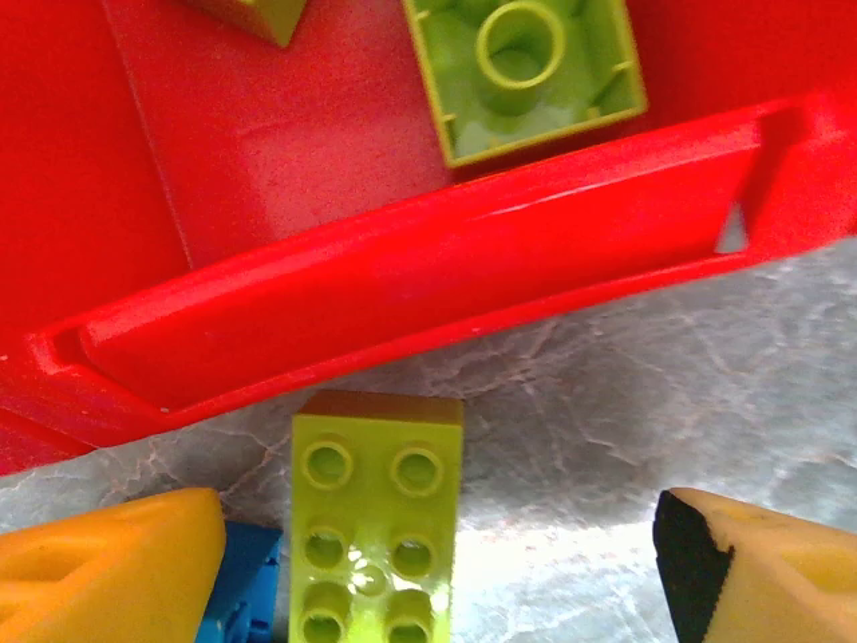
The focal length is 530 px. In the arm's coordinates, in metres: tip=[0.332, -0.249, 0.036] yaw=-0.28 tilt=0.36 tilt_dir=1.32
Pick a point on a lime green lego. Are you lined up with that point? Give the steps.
Lime green lego: at (376, 458)
Where the gripper would land: (429, 506)
Error right in the picture ≈ -0.010 m
Error up in the picture ≈ 0.010 m
Picture right, in the arm's axes = (cos(yaw), sin(yaw)) = (cos(-0.28), sin(-0.28)) = (0.961, -0.276)
Picture up, in the arm's axes = (-sin(yaw), cos(yaw)) = (0.276, 0.961)
Move = error right · picture right + error up · picture up = -0.010 · (0.961, -0.276) + 0.010 · (0.276, 0.961) = (-0.007, 0.012) m
Target = tip + move = (0.332, -0.249) + (-0.007, 0.012) = (0.325, -0.237) m
Distance to move = √((-0.007)² + 0.012²) = 0.014 m
Lined up (within 0.02 m)? 0.014 < 0.02, so yes
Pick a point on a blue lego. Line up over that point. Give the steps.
Blue lego: at (239, 612)
Where the gripper would land: (429, 506)
Error right in the picture ≈ -0.036 m
Error up in the picture ≈ -0.019 m
Picture right, in the arm's axes = (cos(yaw), sin(yaw)) = (cos(-0.28), sin(-0.28)) = (0.961, -0.276)
Picture up, in the arm's axes = (-sin(yaw), cos(yaw)) = (0.276, 0.961)
Move = error right · picture right + error up · picture up = -0.036 · (0.961, -0.276) + (-0.019) · (0.276, 0.961) = (-0.040, -0.008) m
Target = tip + move = (0.332, -0.249) + (-0.040, -0.008) = (0.292, -0.257) m
Distance to move = √((-0.040)² + (-0.008)²) = 0.041 m
Lined up before the move (within 0.02 m)? 0.041 ≥ 0.02, so no
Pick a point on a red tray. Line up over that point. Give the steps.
Red tray: at (239, 227)
Where the gripper would land: (429, 506)
Error right in the picture ≈ -0.040 m
Error up in the picture ≈ 0.054 m
Picture right, in the arm's axes = (cos(yaw), sin(yaw)) = (cos(-0.28), sin(-0.28)) = (0.961, -0.276)
Picture up, in the arm's axes = (-sin(yaw), cos(yaw)) = (0.276, 0.961)
Move = error right · picture right + error up · picture up = -0.040 · (0.961, -0.276) + 0.054 · (0.276, 0.961) = (-0.024, 0.063) m
Target = tip + move = (0.332, -0.249) + (-0.024, 0.063) = (0.308, -0.186) m
Distance to move = √((-0.024)² + 0.063²) = 0.067 m
Lined up before the move (within 0.02 m)? 0.067 ≥ 0.02, so no
